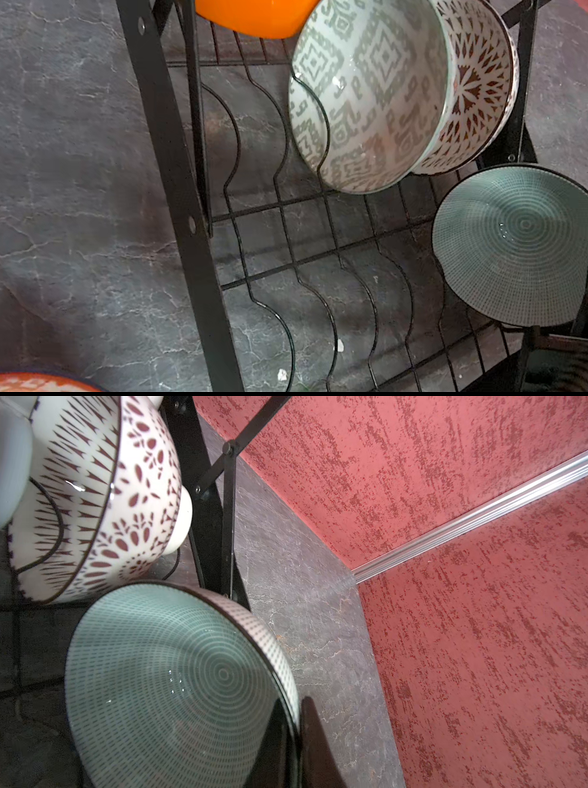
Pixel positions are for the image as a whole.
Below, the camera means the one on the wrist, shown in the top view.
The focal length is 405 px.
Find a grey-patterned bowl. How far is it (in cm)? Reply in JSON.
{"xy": [369, 81], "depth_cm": 28.7}
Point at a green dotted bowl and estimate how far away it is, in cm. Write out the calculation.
Location: (519, 243)
Endpoints: (481, 313), (552, 172)
Apparent span = √((552 - 481)² + (313 - 172)²) = 158 px
True span ≈ 10.6 cm
Depth = focal length × true span / apparent span = 405 × 10.6 / 158 = 27.2 cm
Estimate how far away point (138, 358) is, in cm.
22.6
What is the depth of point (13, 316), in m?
0.203
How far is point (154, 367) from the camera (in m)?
0.229
